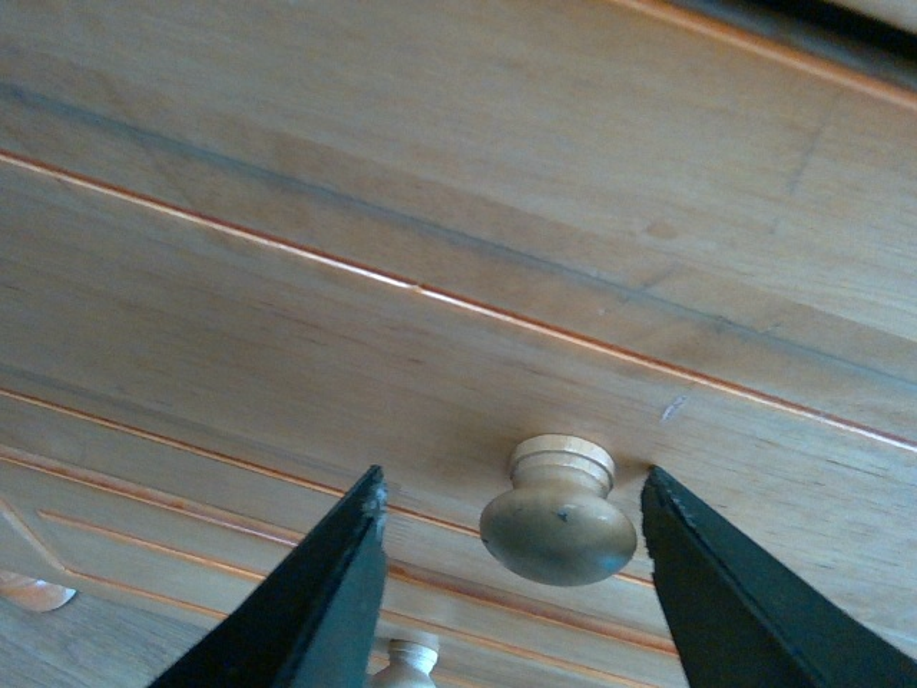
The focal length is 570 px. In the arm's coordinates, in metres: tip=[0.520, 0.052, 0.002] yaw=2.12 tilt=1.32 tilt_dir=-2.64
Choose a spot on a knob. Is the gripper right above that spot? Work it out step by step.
Knob: at (559, 523)
Where the gripper would land: (504, 479)
Gap right in the picture ≈ 0.006 m
Gap up in the picture ≈ -0.013 m
Picture right, in the arm's axes = (cos(yaw), sin(yaw)) = (cos(2.12), sin(2.12)) = (-0.522, 0.853)
Picture up, in the arm's axes = (-sin(yaw), cos(yaw)) = (-0.853, -0.522)
Move = gap right · picture right + gap up · picture up = 0.006 · (-0.522, 0.853) + (-0.013) · (-0.853, -0.522) = (0.008, 0.012) m
Target = tip + move = (0.520, 0.052) + (0.008, 0.012) = (0.528, 0.064) m
Distance to move = √(0.008² + 0.012²) = 0.014 m
Lined up (within 0.02 m)? 0.014 < 0.02, so yes
